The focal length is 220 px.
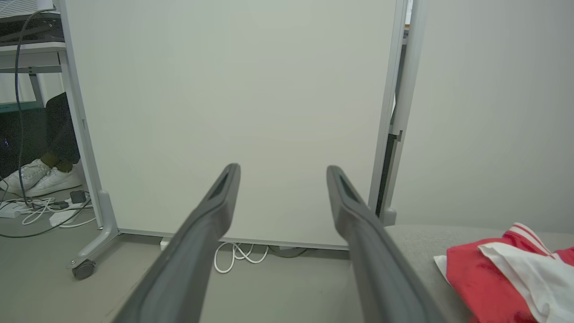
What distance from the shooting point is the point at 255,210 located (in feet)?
2.564

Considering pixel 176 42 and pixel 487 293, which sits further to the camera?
pixel 176 42

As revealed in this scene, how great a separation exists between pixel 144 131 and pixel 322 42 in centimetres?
62.7

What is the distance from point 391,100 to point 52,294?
3.968 feet

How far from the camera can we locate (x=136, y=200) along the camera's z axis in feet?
2.675

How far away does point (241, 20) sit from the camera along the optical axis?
23.46 inches

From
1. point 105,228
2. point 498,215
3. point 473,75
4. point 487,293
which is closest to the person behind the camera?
point 487,293

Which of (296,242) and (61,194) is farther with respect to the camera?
(61,194)

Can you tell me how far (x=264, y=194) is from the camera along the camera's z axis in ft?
2.489

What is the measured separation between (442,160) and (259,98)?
0.589 meters

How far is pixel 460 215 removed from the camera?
716 millimetres

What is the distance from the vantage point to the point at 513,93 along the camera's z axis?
0.577 metres

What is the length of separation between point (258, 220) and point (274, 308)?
0.902 feet

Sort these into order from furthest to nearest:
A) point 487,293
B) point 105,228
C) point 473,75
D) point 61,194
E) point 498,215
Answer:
point 61,194 > point 105,228 > point 498,215 > point 473,75 > point 487,293

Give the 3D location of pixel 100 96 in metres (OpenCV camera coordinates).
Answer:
(-0.606, -0.213, 0.700)

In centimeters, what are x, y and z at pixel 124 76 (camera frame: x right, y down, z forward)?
(-50.2, -26.6, 67.2)

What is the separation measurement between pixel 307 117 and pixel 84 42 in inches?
28.74

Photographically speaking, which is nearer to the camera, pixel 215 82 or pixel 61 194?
pixel 215 82

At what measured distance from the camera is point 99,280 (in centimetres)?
71.5

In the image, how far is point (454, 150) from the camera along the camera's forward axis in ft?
2.131

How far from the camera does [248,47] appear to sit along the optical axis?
0.616m

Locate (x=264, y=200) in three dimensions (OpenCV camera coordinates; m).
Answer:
(-0.072, 0.137, 0.767)

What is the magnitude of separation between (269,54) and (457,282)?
62.7cm
